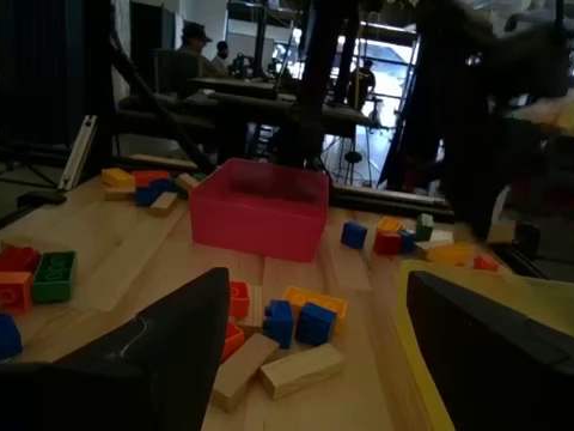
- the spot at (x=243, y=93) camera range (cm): 110
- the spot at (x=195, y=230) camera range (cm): 51
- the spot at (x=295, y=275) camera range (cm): 49
